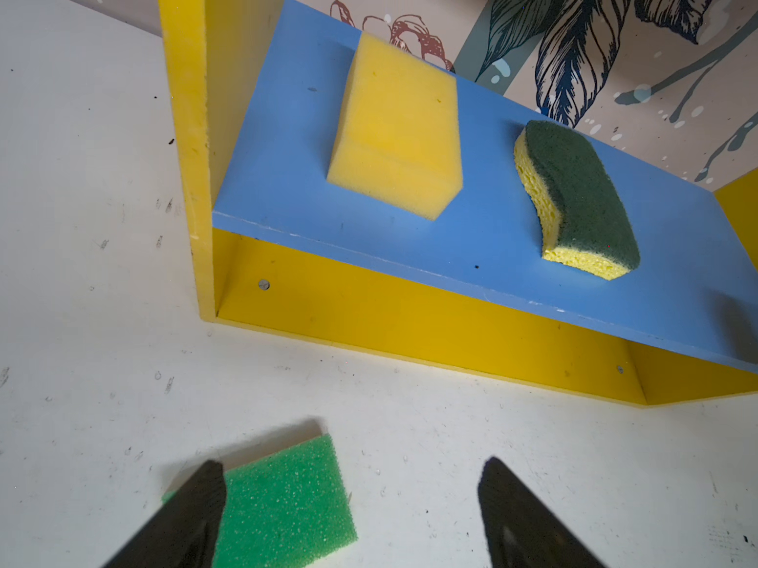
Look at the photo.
Question: An instruction says 'move ___ from the green sponge located at <288, 515> to reach the green-topped sponge located at <568, 185>' in the camera's view. Which word would make it wrong, right or left?
Answer: left

Question: Suppose the green sponge located at <288, 515> gets carried past the green-topped sponge located at <568, 185> to its far side. Would it go right or left across the image?
Answer: right

Question: If the blue board located at <692, 305> slid sideways at a constant speed, which way, left or right, would get it out of the photo later?
Answer: left

